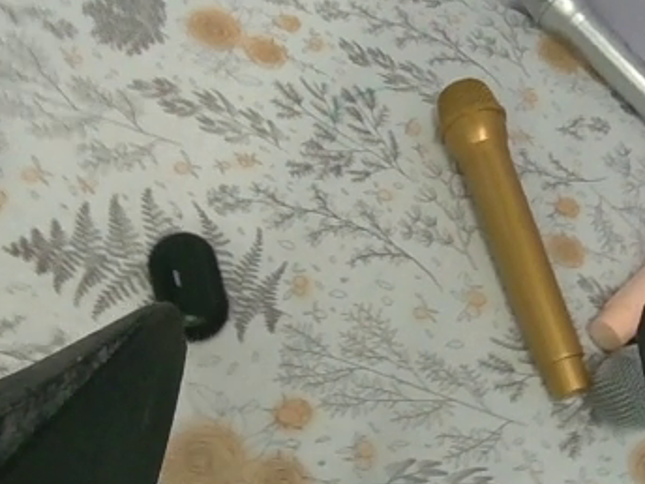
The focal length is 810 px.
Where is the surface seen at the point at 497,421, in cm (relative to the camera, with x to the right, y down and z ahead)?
(10.8, 10.9, 48.8)

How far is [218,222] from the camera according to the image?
51.4cm

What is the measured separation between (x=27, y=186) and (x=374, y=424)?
24.6 cm

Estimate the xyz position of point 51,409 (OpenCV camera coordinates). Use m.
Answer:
(-0.032, 0.020, 0.101)

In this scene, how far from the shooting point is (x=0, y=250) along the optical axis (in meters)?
0.473

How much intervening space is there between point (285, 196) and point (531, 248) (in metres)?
0.165

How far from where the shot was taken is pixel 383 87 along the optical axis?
0.608 m

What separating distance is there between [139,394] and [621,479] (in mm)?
433

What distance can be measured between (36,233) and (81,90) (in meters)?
0.110

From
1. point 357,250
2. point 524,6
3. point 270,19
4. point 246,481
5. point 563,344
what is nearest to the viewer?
point 246,481

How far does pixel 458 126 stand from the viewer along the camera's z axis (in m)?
0.561

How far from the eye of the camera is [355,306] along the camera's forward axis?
0.506m

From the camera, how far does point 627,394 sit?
0.483m

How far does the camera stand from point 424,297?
522mm

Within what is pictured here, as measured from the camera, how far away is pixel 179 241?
0.478 m

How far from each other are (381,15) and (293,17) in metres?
0.075

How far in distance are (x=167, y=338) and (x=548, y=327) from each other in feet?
1.303

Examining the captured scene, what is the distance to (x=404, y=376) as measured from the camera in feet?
1.604

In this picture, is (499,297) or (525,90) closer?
(499,297)

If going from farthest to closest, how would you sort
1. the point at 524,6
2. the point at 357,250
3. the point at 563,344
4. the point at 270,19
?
the point at 524,6 > the point at 270,19 > the point at 357,250 > the point at 563,344

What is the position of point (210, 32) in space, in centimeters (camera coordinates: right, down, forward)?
(-7.9, -15.1, 59.5)

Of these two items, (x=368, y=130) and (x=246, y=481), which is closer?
(x=246, y=481)
